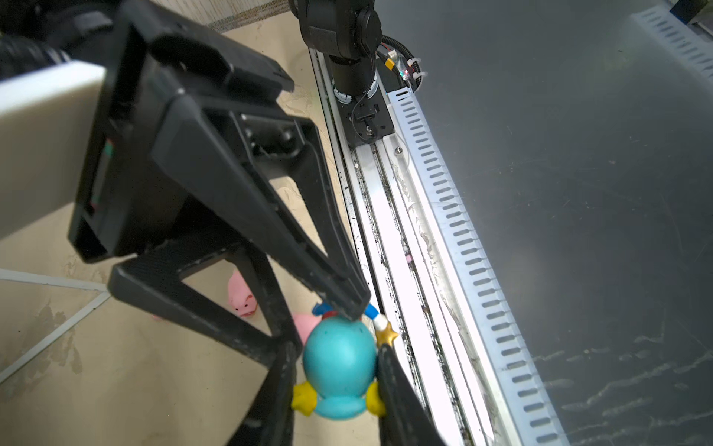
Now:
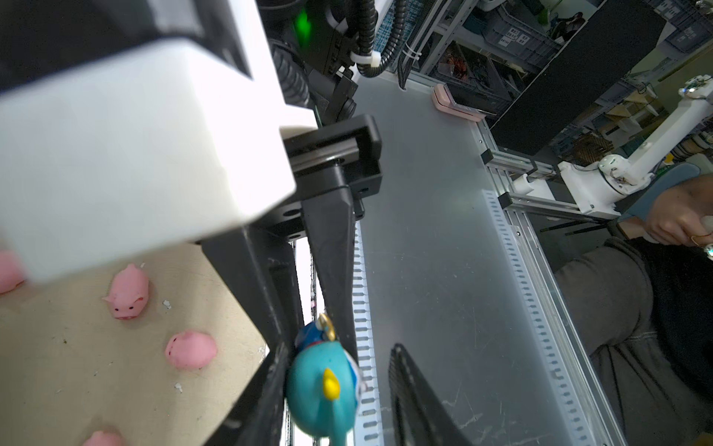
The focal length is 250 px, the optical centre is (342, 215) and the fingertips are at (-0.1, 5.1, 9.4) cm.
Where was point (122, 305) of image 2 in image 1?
[238, 305]
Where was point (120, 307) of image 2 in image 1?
[238, 307]
